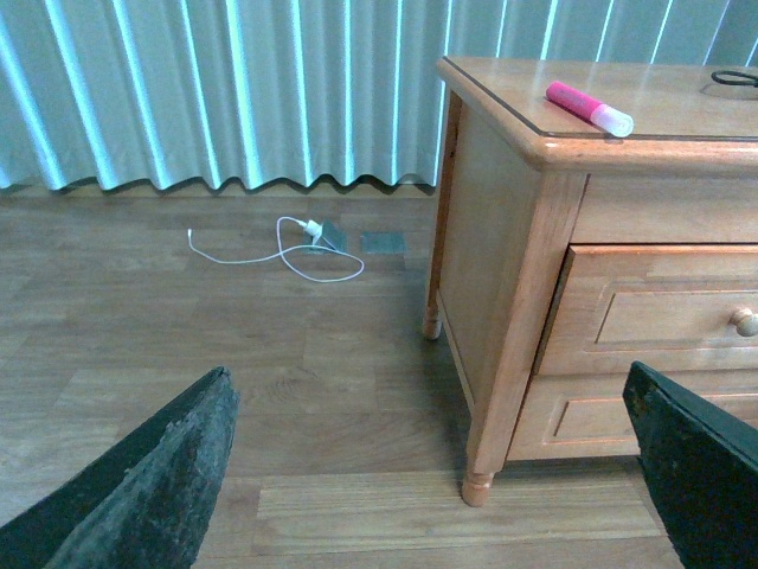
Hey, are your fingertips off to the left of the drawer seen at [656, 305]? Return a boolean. True
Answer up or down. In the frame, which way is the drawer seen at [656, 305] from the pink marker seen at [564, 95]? Down
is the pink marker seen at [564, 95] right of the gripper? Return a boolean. True
